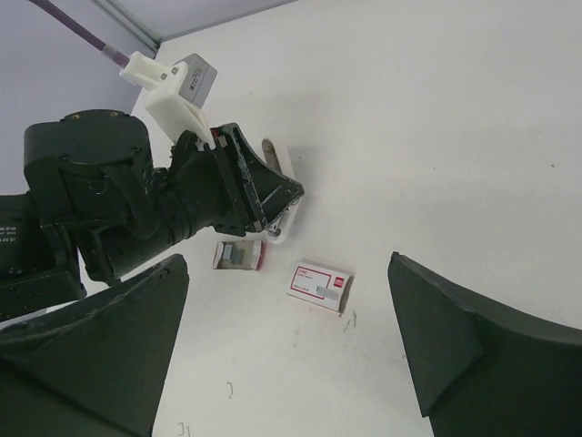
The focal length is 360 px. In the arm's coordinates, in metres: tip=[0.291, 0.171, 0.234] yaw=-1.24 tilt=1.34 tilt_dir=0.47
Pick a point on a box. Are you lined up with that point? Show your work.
Box: pixel (319, 284)
Going straight down, the gripper lands at: (416, 325)
Error right in the picture ≈ -0.090 m
Error up in the picture ≈ 0.046 m
Picture right, in the arm's axes = (cos(yaw), sin(yaw)) = (cos(-1.24), sin(-1.24)) = (0.325, -0.946)
Picture up, in the arm's axes = (-sin(yaw), cos(yaw)) = (0.946, 0.325)
Move = error right × picture right + error up × picture up = -0.090 × (0.325, -0.946) + 0.046 × (0.946, 0.325) = (0.014, 0.100) m
Target = tip + move = (0.291, 0.171) + (0.014, 0.100) = (0.305, 0.271) m
Length of the move = √(0.014² + 0.100²) = 0.101 m
Lined up (within 0.02 m)? 0.101 ≥ 0.02, so no
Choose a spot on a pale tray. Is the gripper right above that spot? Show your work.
Pale tray: pixel (233, 254)
Going straight down, the gripper lands at: (416, 325)
Error right in the picture ≈ -0.220 m
Error up in the picture ≈ 0.105 m
Picture right, in the arm's axes = (cos(yaw), sin(yaw)) = (cos(-1.24), sin(-1.24)) = (0.325, -0.946)
Picture up, in the arm's axes = (-sin(yaw), cos(yaw)) = (0.946, 0.325)
Move = error right × picture right + error up × picture up = -0.220 × (0.325, -0.946) + 0.105 × (0.946, 0.325) = (0.028, 0.242) m
Target = tip + move = (0.291, 0.171) + (0.028, 0.242) = (0.319, 0.413) m
Length of the move = √(0.028² + 0.242²) = 0.244 m
Lined up (within 0.02 m)? 0.244 ≥ 0.02, so no
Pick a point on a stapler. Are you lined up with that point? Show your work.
Stapler: pixel (280, 228)
Going straight down, the gripper lands at: (416, 325)
Error right in the picture ≈ -0.120 m
Error up in the picture ≈ 0.106 m
Picture right, in the arm's axes = (cos(yaw), sin(yaw)) = (cos(-1.24), sin(-1.24)) = (0.325, -0.946)
Picture up, in the arm's axes = (-sin(yaw), cos(yaw)) = (0.946, 0.325)
Move = error right × picture right + error up × picture up = -0.120 × (0.325, -0.946) + 0.106 × (0.946, 0.325) = (0.061, 0.148) m
Target = tip + move = (0.291, 0.171) + (0.061, 0.148) = (0.352, 0.319) m
Length of the move = √(0.061² + 0.148²) = 0.160 m
Lined up (within 0.02 m)? 0.160 ≥ 0.02, so no
